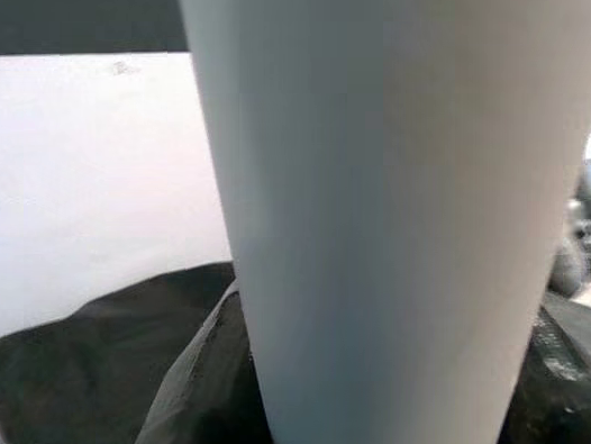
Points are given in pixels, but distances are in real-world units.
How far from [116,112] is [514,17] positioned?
525 millimetres

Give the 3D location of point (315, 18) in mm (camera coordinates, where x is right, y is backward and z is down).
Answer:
(2, -40, -18)

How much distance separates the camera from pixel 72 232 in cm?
51.6

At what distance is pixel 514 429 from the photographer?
0.060m

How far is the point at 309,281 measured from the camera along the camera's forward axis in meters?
0.055

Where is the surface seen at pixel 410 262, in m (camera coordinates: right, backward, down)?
(0.013, -0.051, 0.005)

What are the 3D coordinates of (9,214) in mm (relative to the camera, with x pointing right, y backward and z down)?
(-288, -469, -8)

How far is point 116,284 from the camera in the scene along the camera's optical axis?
57.3 cm

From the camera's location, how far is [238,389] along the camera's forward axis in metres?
0.061

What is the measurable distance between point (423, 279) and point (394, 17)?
28 mm

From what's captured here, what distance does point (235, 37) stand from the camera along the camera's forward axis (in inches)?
1.78

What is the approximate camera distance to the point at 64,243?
51.5 cm

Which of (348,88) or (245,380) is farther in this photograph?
(245,380)

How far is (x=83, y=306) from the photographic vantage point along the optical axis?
55.9cm

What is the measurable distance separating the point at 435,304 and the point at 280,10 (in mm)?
37

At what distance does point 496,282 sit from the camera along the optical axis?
0.177 feet

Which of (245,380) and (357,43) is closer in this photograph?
(357,43)

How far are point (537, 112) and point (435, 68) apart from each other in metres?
0.012
